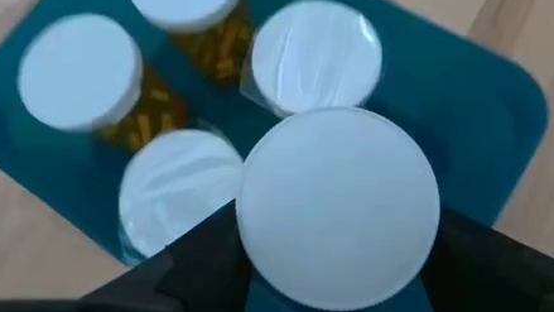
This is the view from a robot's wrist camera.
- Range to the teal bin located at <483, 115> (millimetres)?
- 201 mm
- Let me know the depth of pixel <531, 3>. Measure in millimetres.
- 211 mm
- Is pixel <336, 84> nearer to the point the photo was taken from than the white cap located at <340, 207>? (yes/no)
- no
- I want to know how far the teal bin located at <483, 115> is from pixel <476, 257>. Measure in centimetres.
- 15 cm
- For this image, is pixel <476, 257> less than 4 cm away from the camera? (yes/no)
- no
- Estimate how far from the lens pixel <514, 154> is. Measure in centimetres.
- 20 cm
